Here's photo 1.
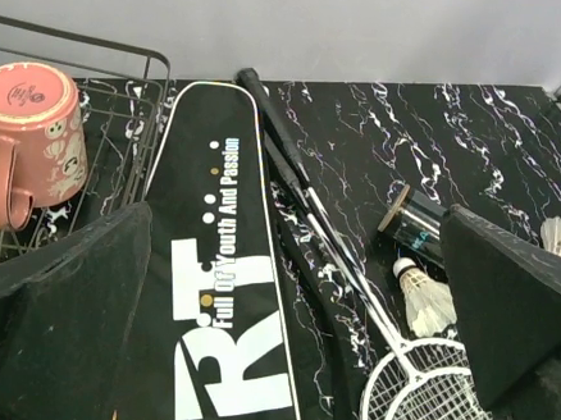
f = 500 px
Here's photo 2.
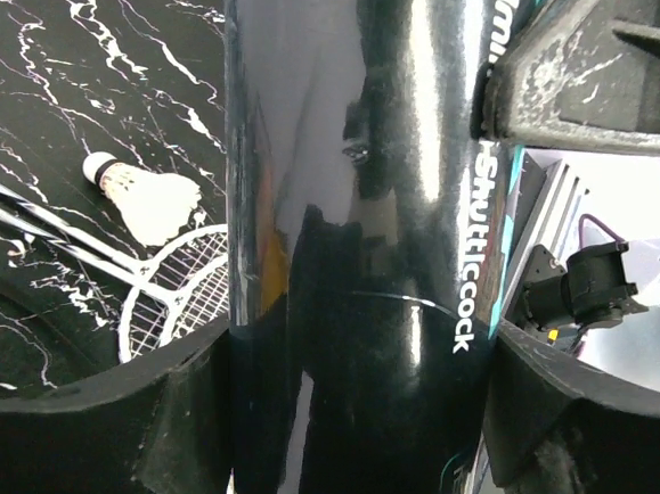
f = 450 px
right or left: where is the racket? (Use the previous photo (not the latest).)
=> Right.
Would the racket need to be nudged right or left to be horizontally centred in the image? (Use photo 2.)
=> Right.
